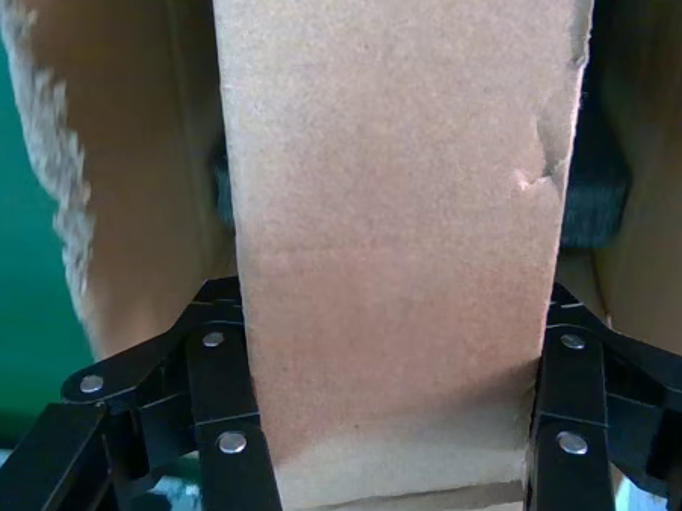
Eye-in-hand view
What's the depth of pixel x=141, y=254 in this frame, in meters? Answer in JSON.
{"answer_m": 0.355}
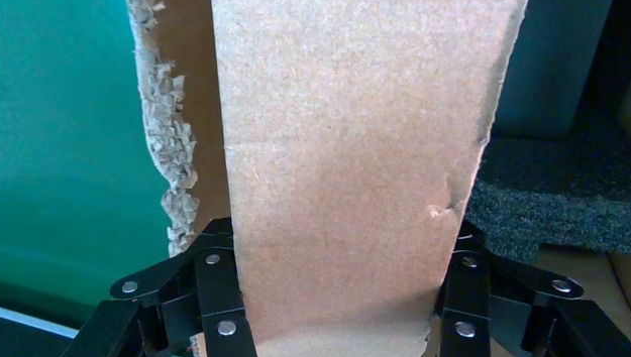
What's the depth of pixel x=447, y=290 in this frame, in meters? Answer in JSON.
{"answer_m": 0.114}
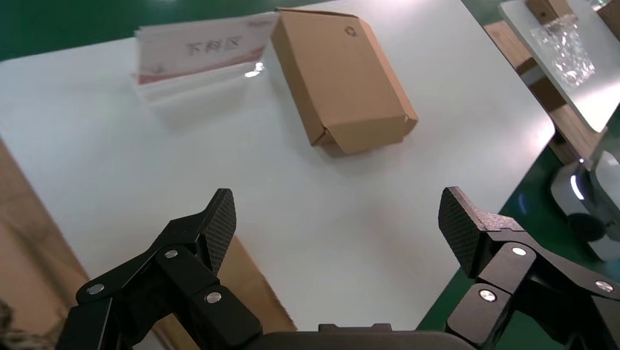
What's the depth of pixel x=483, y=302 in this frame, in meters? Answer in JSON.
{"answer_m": 0.080}
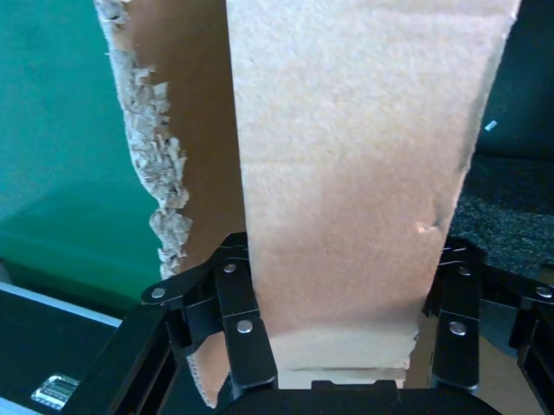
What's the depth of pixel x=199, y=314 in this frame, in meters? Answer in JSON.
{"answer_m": 0.120}
